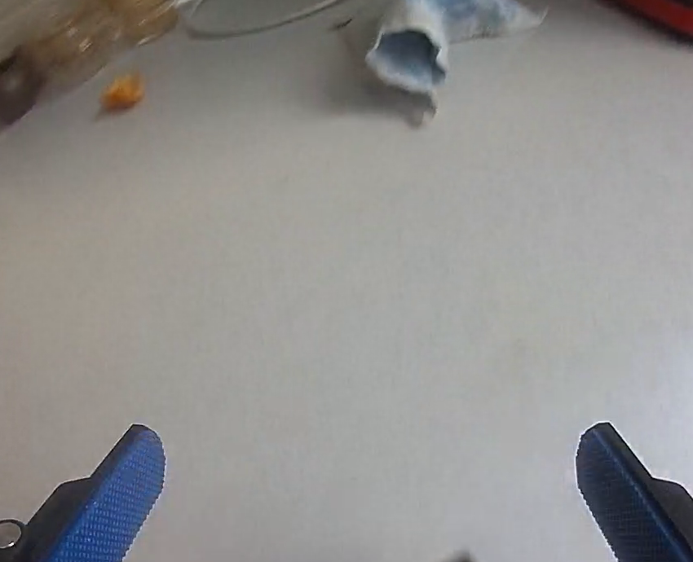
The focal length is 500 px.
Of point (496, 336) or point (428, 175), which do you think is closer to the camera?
point (496, 336)

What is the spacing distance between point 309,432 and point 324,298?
0.217ft

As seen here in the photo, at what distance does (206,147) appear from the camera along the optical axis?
12.86 inches

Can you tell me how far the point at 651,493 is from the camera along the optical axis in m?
0.072

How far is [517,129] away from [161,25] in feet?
1.273

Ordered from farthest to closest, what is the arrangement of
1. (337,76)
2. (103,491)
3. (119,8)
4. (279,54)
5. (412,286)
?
1. (119,8)
2. (279,54)
3. (337,76)
4. (412,286)
5. (103,491)

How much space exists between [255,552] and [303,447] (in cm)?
4.9

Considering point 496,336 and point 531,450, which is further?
point 496,336

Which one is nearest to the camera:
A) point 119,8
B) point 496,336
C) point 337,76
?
point 496,336

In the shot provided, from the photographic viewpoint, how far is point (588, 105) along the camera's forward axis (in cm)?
28.3

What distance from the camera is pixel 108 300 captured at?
0.880 ft

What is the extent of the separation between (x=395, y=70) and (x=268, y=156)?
96 millimetres

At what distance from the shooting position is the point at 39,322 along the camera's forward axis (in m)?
0.271

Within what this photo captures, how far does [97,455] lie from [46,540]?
0.175 meters

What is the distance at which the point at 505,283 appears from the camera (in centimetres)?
22.5

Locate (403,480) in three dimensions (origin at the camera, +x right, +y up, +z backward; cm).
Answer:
(2.2, -7.8, -18.5)

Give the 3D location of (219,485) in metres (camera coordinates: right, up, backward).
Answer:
(-0.055, -0.087, -0.198)

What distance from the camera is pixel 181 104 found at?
1.203 feet

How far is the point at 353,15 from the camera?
1.299 ft

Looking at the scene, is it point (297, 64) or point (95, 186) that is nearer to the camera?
point (95, 186)

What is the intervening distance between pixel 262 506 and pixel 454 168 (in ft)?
0.652

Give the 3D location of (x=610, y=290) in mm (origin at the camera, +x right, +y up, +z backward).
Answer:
(123, -4, -212)

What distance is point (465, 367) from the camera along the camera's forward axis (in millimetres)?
207
